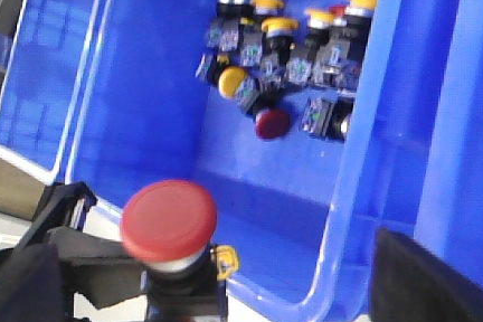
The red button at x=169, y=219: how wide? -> Approximately 1.4 inches
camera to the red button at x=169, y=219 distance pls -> Approximately 7.9 inches
